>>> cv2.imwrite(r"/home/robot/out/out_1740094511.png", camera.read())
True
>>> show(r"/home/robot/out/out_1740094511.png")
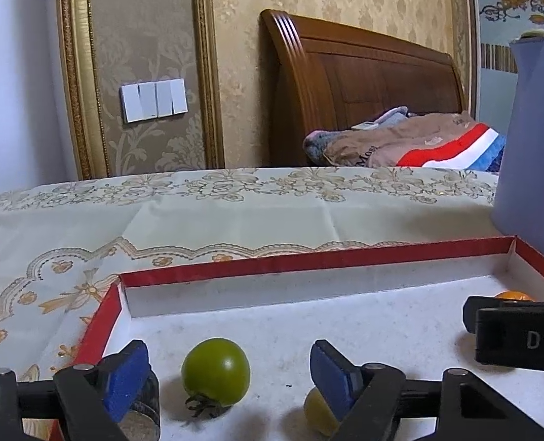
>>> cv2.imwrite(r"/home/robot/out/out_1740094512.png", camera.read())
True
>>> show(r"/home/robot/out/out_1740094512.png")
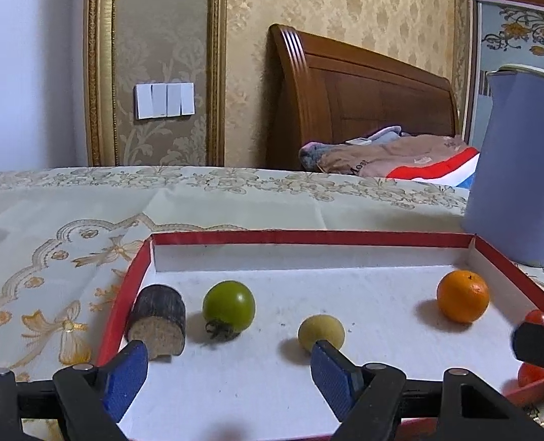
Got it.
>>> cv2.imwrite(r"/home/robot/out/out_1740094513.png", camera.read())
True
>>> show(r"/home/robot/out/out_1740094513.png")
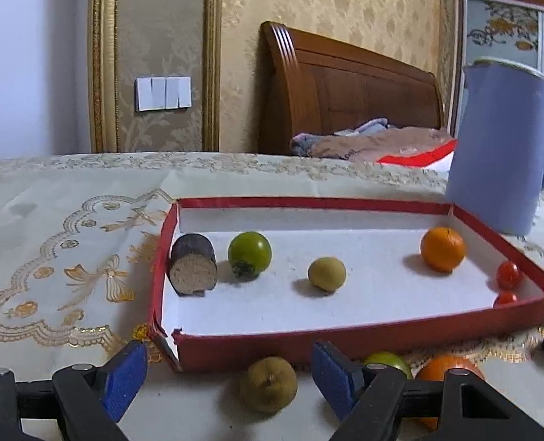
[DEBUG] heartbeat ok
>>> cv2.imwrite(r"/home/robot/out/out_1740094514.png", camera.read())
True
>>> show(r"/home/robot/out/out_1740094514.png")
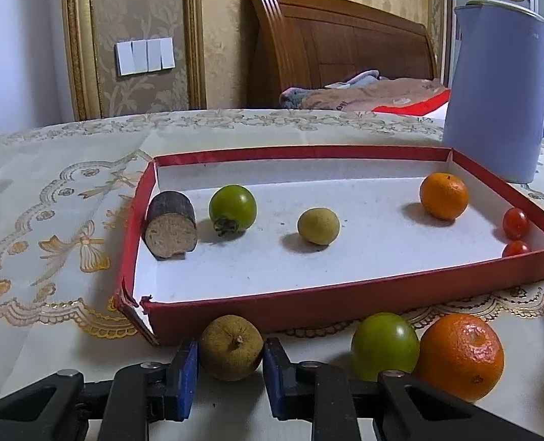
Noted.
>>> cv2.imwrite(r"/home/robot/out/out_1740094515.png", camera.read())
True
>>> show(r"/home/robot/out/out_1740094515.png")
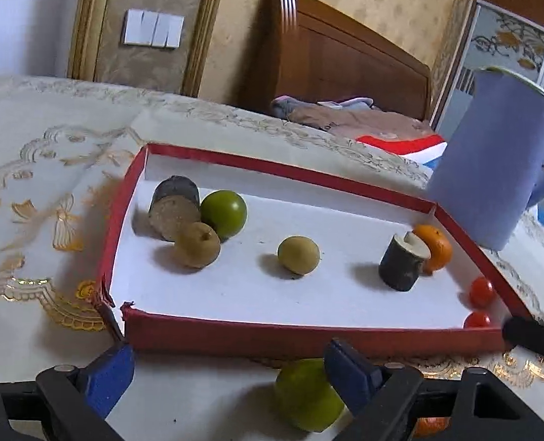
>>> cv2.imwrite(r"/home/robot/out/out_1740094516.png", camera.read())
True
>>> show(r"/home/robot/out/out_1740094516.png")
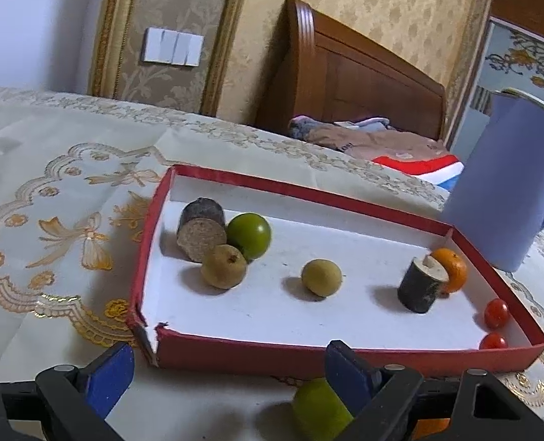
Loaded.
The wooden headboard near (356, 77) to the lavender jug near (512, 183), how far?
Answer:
119.4 cm or so.
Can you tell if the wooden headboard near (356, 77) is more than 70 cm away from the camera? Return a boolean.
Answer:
True
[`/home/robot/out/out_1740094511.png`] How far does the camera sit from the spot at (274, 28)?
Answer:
I'd say 107.4 cm.
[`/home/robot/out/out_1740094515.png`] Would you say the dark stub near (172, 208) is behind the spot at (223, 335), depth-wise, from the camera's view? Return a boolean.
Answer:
True
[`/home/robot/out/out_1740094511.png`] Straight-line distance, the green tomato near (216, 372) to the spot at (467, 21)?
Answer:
Roughly 324.8 cm.
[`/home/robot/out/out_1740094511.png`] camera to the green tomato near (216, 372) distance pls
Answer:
16.2 cm or so.
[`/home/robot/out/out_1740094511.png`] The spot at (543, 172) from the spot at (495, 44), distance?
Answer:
roughly 348.7 cm
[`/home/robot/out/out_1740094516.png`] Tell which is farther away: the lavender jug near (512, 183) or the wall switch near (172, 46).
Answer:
The wall switch lies farther out.
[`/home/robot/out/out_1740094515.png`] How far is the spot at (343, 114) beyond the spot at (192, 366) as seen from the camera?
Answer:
That's about 116.3 cm.
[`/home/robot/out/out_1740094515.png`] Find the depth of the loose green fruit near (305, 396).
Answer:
14.6 cm from the camera.
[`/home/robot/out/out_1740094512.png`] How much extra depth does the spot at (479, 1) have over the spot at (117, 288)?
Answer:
Around 255.8 cm deeper.
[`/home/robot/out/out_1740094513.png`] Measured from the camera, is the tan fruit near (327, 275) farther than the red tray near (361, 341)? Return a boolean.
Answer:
True
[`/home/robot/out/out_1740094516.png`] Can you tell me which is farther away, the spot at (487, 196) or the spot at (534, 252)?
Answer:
That's the spot at (534, 252).
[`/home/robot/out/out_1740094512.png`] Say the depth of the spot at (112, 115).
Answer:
The depth is 83.0 cm.
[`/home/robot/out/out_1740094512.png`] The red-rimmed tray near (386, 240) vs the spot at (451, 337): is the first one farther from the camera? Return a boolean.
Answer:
True
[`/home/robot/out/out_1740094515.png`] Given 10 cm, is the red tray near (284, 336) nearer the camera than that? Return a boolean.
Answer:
False
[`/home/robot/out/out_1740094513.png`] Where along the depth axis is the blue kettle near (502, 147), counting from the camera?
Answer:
The depth is 43.2 cm.
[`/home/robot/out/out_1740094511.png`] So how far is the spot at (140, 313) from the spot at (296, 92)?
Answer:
Straight line: 100.1 cm.
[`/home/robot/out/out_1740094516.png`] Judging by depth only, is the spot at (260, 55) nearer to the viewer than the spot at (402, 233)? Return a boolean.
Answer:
False
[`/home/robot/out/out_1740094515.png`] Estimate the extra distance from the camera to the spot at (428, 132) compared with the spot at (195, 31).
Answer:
92.0 cm more distance.
